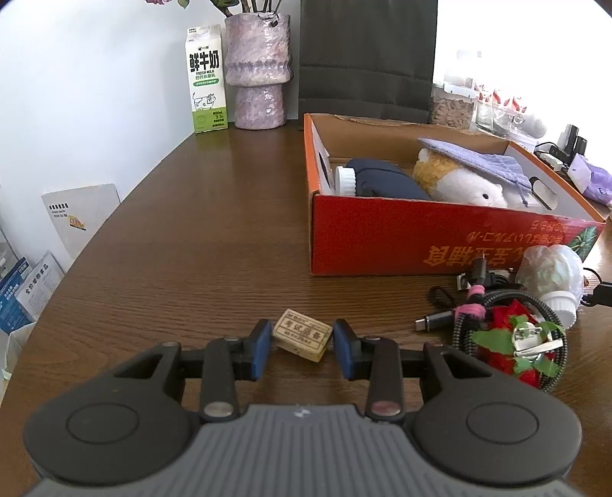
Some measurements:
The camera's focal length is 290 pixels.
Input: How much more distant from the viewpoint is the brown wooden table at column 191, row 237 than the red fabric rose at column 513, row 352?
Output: around 5.4 in
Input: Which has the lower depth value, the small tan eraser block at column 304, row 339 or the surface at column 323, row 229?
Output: the small tan eraser block at column 304, row 339
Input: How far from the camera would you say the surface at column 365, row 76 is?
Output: around 17.5 in
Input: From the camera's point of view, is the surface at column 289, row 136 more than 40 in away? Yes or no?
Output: no
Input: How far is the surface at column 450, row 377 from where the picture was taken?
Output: around 2.7 in
